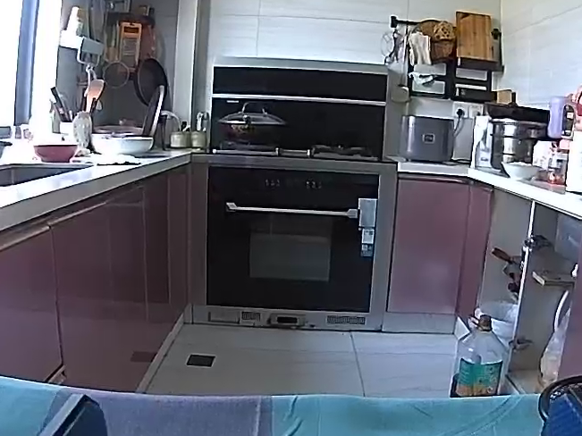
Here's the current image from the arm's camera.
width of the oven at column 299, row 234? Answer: The oven at column 299, row 234: about 831 mm.
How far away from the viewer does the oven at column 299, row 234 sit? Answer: It's about 2433 mm away.
